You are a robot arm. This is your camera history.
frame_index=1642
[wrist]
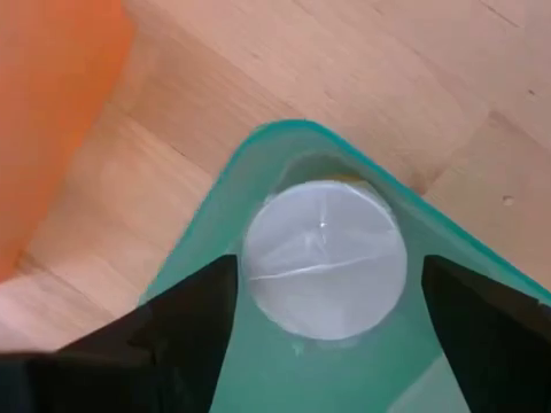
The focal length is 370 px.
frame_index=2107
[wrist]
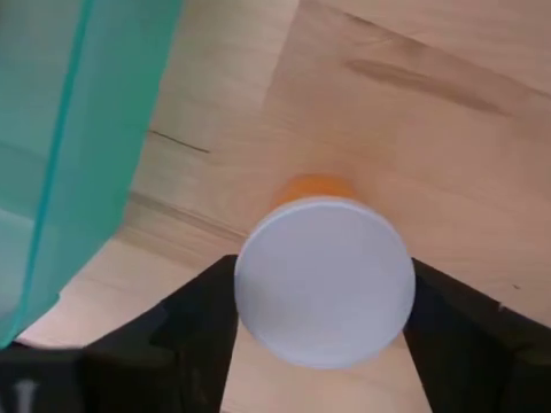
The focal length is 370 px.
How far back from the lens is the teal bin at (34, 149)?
6.2 inches.
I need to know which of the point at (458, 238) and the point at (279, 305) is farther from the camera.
The point at (458, 238).
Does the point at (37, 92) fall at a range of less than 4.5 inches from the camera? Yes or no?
No.
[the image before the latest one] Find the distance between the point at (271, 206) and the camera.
4.0 inches.
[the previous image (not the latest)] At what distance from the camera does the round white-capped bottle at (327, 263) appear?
3.9 inches.
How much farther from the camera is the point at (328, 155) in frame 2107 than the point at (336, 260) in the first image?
2.0 inches.
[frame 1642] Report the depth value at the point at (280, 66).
6.3 inches.
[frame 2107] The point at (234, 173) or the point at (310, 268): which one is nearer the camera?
The point at (310, 268).
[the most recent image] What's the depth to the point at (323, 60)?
5.5 inches.
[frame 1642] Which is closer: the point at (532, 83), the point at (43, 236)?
The point at (532, 83).
